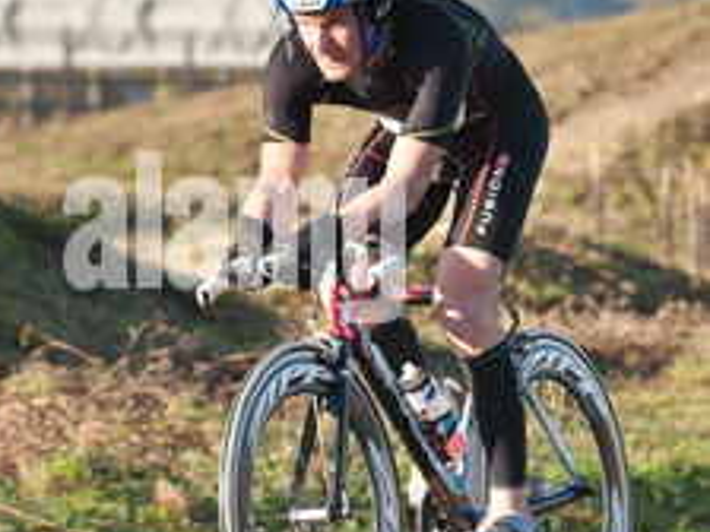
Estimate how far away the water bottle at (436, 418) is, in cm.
1349.7
